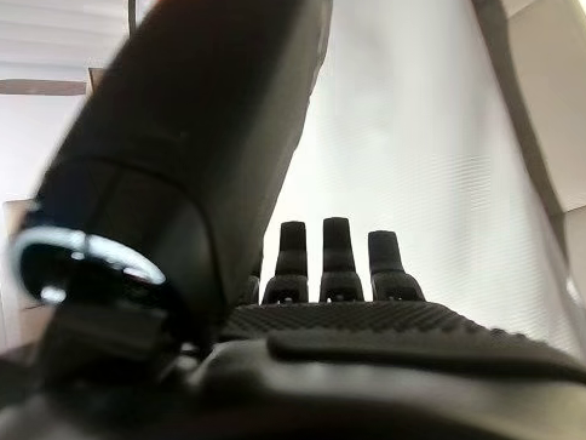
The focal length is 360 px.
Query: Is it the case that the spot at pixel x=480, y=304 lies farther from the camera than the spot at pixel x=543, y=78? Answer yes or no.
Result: No
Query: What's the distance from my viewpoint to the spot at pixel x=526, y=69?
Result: 39.3 cm
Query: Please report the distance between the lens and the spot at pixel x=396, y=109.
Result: 35.9 cm
